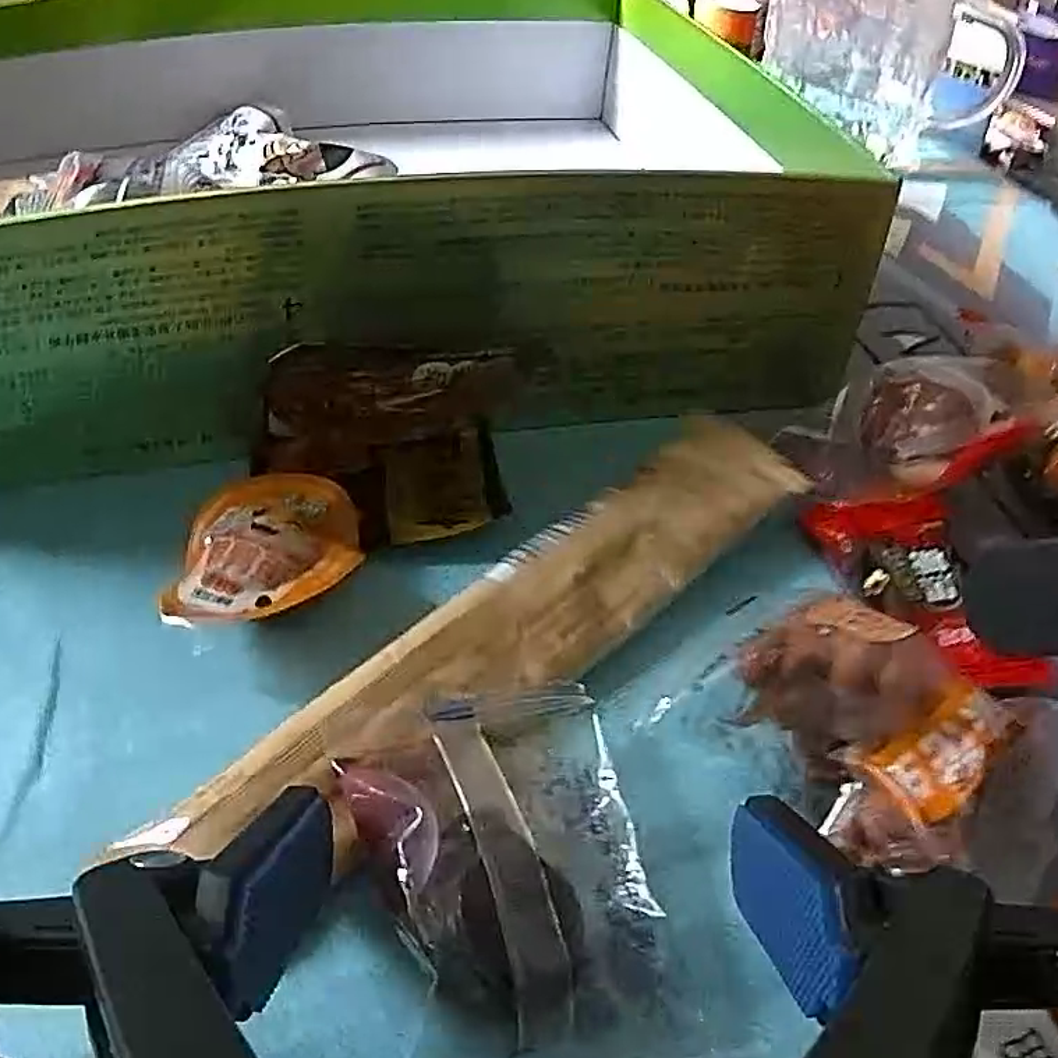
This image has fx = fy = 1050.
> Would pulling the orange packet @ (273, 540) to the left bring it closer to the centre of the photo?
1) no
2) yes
1
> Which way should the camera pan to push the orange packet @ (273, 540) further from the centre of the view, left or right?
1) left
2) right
2
